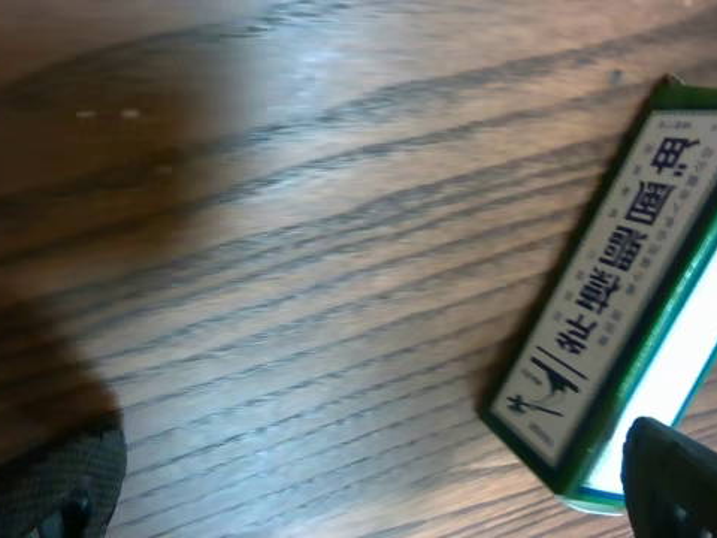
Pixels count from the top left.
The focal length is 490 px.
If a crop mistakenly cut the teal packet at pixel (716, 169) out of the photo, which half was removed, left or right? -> Right
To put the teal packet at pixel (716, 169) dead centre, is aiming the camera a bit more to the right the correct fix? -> Yes
